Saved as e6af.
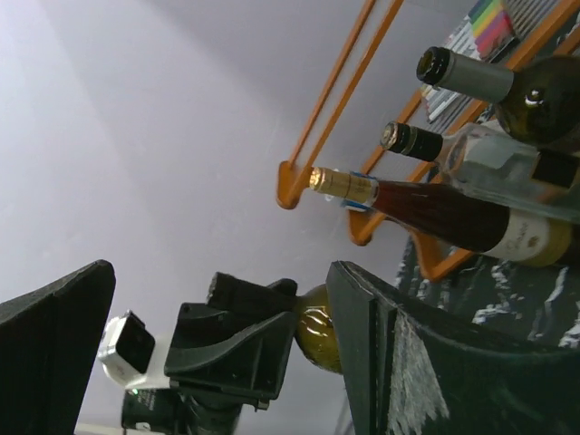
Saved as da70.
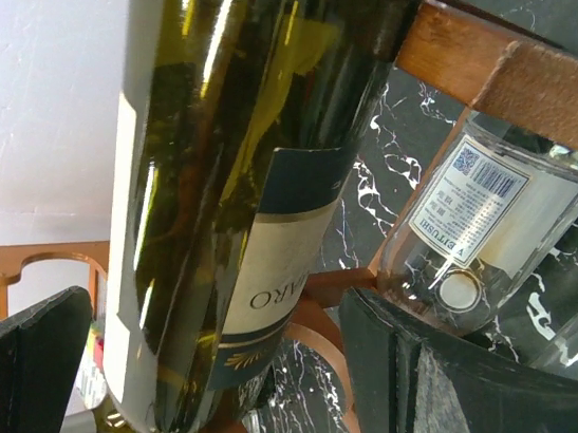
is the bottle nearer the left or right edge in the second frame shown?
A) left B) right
B
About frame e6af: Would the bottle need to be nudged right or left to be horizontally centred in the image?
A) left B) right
A
